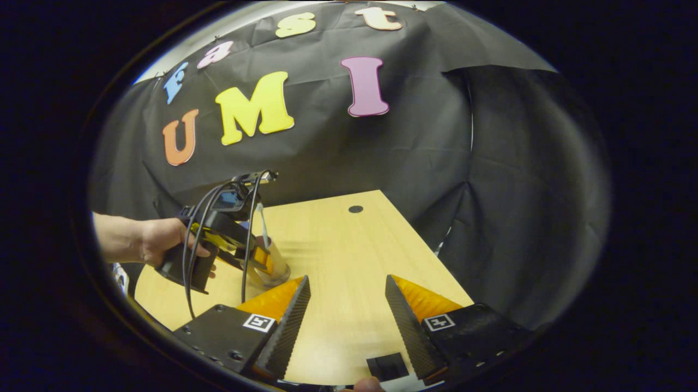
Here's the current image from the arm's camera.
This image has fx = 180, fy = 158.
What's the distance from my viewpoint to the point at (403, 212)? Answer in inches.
30.5 inches
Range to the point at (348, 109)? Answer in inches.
22.1 inches
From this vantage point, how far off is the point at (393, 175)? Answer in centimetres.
71.8 centimetres
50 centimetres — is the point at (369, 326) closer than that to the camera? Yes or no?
yes
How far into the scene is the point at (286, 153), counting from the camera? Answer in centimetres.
62.2 centimetres
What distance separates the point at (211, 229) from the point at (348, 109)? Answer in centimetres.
60.2 centimetres
